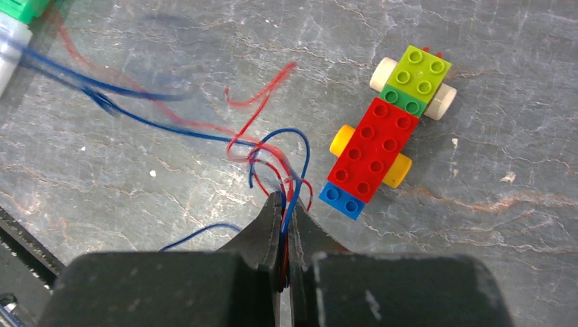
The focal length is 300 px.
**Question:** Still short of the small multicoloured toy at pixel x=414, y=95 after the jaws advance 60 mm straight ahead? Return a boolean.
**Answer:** true

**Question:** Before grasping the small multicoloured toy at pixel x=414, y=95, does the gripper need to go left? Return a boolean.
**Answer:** false

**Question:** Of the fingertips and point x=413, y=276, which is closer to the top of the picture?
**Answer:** the fingertips

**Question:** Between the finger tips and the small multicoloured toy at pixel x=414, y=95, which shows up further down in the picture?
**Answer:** the finger tips

